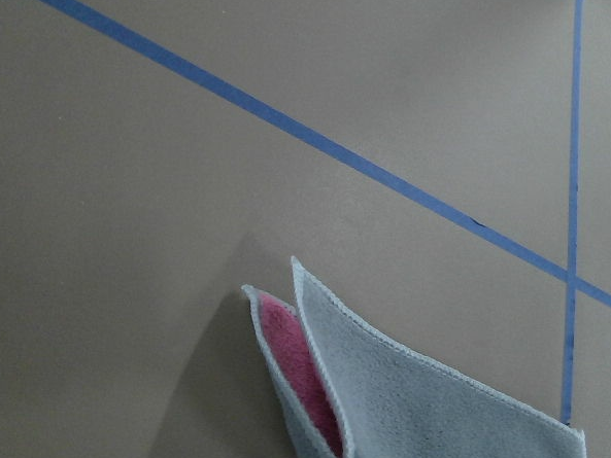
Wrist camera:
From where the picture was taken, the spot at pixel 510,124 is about 37.3 cm away.
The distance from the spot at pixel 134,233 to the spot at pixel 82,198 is 2.7 cm.
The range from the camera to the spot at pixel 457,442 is 25.7 cm.
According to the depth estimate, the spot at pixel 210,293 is 23.3 cm from the camera.
